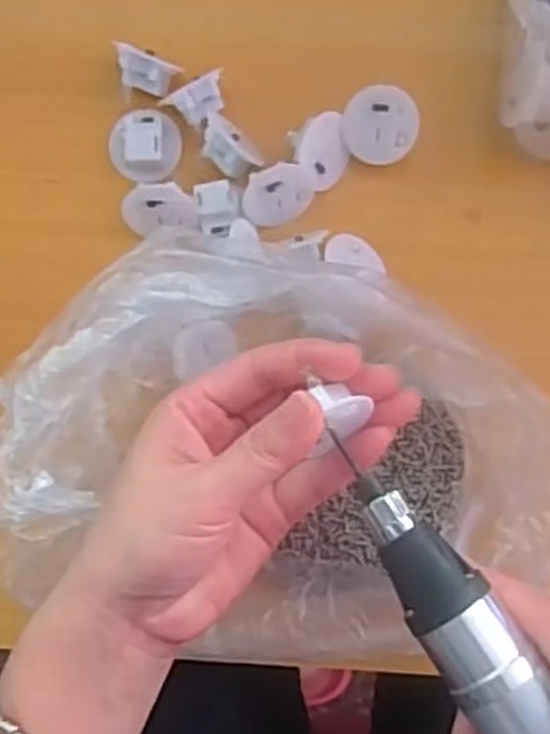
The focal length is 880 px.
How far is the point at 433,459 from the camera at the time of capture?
1.239ft

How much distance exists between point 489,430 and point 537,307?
7.8 cm

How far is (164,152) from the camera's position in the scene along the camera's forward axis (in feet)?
1.378

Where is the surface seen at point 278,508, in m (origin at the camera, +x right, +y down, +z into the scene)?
(0.001, 0.055, 0.333)

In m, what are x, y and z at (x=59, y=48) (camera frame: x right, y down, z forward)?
(-0.104, -0.152, 0.452)

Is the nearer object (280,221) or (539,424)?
(539,424)

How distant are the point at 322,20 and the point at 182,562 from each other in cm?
28.3

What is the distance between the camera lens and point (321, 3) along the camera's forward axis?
45.0cm

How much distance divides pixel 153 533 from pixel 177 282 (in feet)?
0.325

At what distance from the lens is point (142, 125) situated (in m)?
0.417

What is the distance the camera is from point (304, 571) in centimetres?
37.0

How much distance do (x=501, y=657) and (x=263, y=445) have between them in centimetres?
10.5

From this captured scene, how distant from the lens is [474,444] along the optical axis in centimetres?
37.2

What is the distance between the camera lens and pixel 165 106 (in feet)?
1.373

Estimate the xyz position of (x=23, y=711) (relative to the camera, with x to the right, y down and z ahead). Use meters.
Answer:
(-0.089, 0.122, 0.299)

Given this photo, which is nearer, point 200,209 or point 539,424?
point 539,424

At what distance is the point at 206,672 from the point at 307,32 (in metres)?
0.319

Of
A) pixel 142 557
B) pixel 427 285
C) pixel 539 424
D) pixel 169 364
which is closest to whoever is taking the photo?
pixel 142 557

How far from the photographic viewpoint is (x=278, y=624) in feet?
1.154

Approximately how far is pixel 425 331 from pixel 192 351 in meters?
0.104

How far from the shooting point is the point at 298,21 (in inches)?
17.74

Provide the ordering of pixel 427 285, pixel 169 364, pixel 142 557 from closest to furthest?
pixel 142 557 < pixel 169 364 < pixel 427 285
